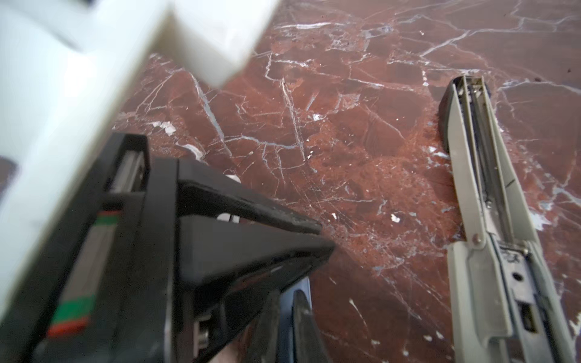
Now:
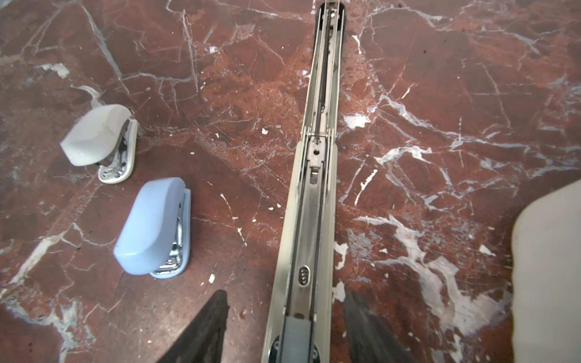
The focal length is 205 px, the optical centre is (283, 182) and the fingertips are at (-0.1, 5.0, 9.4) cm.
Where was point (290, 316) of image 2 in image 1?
out of view
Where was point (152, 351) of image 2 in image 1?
out of view
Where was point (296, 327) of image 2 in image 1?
out of view
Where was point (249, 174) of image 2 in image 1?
[385, 277]
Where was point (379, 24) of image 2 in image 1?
[516, 99]
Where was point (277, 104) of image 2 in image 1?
[405, 185]
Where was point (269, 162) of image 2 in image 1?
[410, 263]
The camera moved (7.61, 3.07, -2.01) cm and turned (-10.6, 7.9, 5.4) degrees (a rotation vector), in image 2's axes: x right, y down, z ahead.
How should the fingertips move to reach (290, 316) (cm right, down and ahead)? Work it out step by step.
In image 1: out of view, so can't triangulate
Estimated depth ~ 9.8 cm
Right of the camera ~ 0.4 cm
Down from the camera ~ 6.0 cm
Offset = (right, down, depth) - fingertips = (0.4, 6.0, 9.8) - (-0.1, 5.0, 9.4) = (0.5, 1.0, 0.4) cm
Between the fingers? yes
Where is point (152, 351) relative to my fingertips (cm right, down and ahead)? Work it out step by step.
In image 1: out of view, so can't triangulate
Estimated depth ~ 12.5 cm
Right of the camera ~ -8.0 cm
Down from the camera ~ 9.7 cm
Offset = (right, down, depth) - fingertips = (-8.0, 9.7, 12.5) - (-0.1, 5.0, 9.4) = (-7.9, 4.7, 3.1) cm
Between the fingers? no
